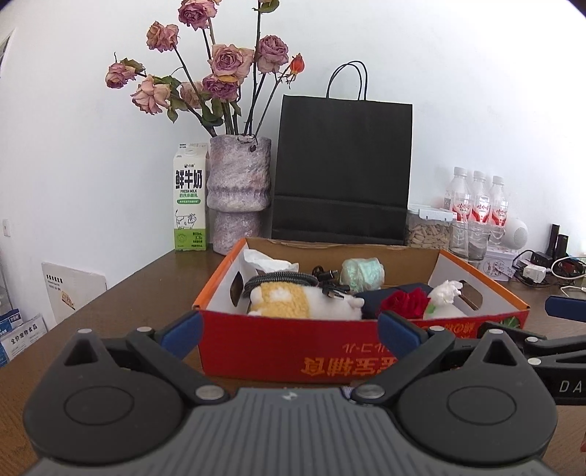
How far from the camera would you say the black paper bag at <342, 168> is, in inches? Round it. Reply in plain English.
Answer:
Close to 19 inches.
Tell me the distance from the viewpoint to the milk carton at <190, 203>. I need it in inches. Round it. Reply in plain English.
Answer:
About 22 inches from the camera.
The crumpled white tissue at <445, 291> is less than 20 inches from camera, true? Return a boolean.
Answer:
True
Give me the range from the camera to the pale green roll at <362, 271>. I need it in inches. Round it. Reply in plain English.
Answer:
I'd estimate 14 inches.
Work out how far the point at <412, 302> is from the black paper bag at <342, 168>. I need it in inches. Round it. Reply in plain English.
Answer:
About 12 inches apart.
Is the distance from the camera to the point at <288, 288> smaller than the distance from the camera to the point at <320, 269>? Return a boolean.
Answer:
True
